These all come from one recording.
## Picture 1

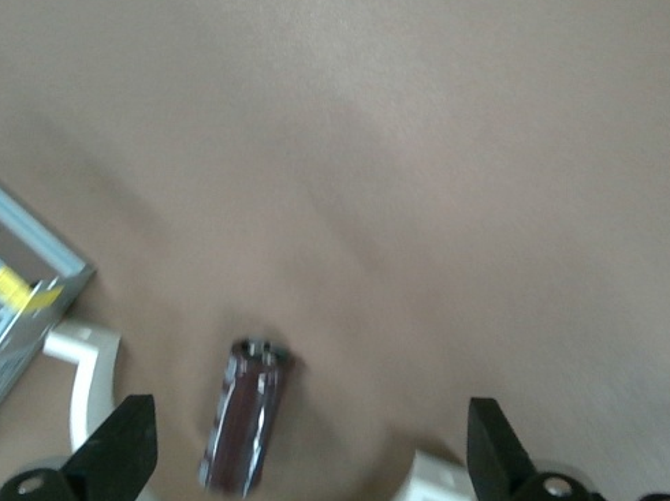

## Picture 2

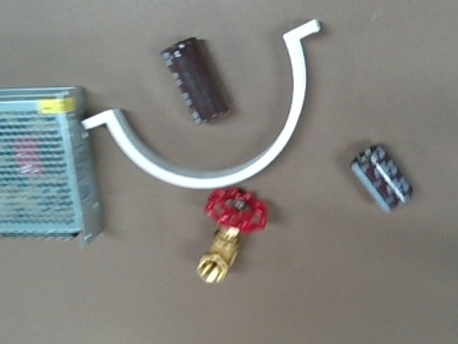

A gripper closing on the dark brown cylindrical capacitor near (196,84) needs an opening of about 2.7 cm.
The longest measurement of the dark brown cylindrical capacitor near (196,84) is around 6.3 cm.
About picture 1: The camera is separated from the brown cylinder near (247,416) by 22.8 cm.
